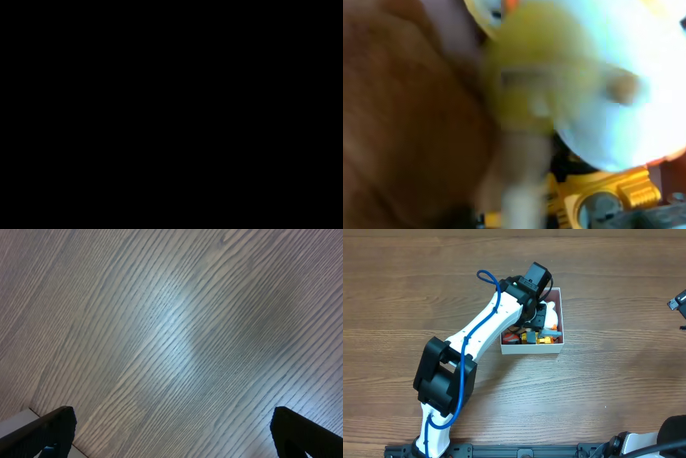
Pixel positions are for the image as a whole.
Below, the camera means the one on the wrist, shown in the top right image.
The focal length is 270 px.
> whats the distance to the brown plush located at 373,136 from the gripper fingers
6.4 centimeters
